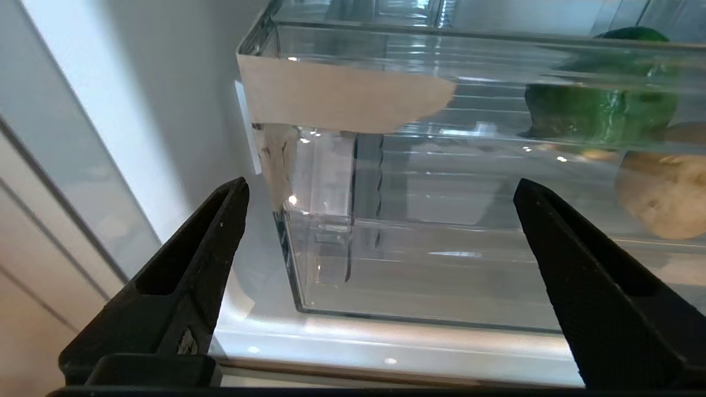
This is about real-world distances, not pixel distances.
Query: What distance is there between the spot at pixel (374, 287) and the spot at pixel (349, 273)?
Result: About 0.6 inches
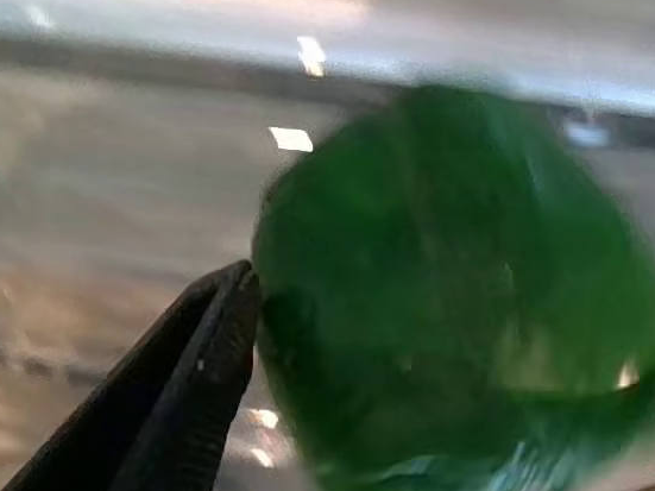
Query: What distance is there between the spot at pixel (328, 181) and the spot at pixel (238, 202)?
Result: About 4.2 inches
